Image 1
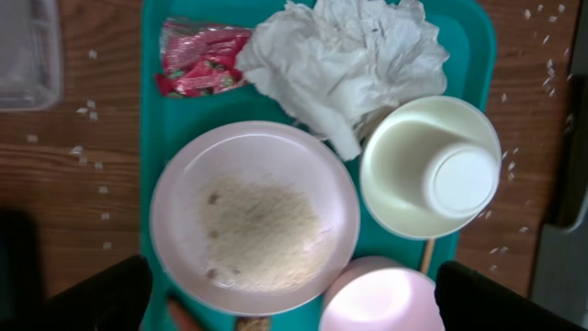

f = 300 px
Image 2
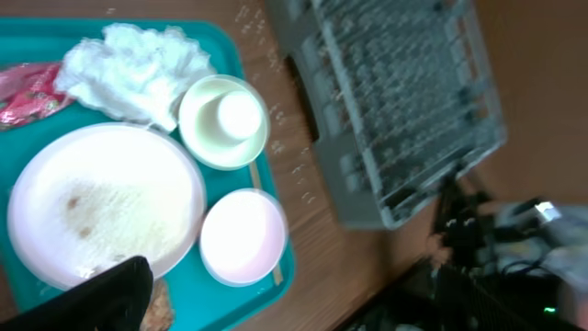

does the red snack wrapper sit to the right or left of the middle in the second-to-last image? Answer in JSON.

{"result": "left"}

